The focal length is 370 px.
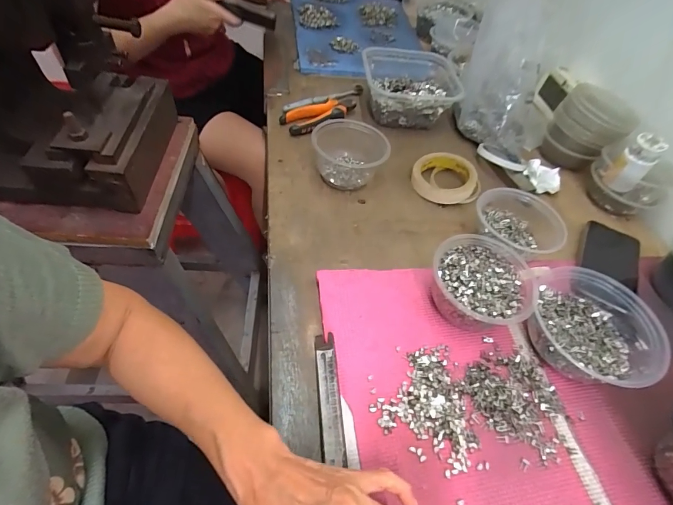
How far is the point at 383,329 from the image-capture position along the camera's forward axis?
1.361ft

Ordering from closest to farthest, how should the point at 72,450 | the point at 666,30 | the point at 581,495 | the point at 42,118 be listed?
the point at 581,495 < the point at 72,450 < the point at 42,118 < the point at 666,30

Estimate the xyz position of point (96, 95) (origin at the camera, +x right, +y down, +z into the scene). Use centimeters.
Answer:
(-33.7, -22.1, 51.3)

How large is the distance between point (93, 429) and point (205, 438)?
0.208 m

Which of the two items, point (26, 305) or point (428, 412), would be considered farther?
point (428, 412)

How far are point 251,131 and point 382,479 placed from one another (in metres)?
0.700

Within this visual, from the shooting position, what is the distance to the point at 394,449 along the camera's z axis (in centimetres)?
33.9

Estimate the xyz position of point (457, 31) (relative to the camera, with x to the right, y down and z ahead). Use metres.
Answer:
(0.301, -0.549, 0.909)

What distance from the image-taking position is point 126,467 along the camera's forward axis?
16.68 inches

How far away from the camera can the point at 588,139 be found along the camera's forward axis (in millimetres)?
617

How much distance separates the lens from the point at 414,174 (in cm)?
57.7

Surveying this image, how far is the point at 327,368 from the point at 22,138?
1.645 feet

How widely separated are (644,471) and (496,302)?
20.5 centimetres

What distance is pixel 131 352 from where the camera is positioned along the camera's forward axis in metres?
0.323

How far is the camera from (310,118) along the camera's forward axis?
64.4cm

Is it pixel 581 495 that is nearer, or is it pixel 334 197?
pixel 581 495

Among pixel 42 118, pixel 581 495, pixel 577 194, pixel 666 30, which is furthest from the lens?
pixel 666 30

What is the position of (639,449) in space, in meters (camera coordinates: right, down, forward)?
(0.302, 0.196, 0.364)

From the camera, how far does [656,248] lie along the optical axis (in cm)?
57.1

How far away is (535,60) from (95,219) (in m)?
0.773

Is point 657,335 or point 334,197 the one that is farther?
point 334,197

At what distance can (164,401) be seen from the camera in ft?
1.031

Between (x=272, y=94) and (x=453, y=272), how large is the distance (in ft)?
1.607
